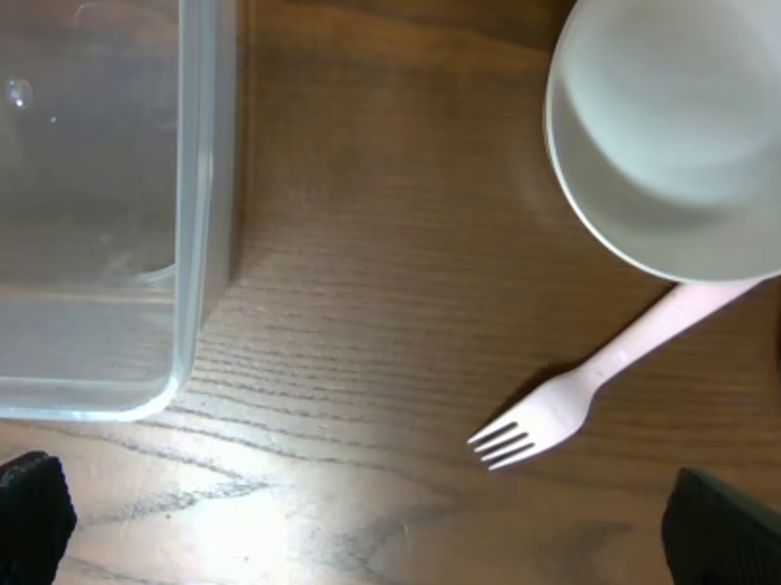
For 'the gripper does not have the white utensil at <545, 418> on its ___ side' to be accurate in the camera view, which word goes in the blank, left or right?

left

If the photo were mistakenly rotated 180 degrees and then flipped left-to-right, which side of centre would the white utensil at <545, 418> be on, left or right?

right

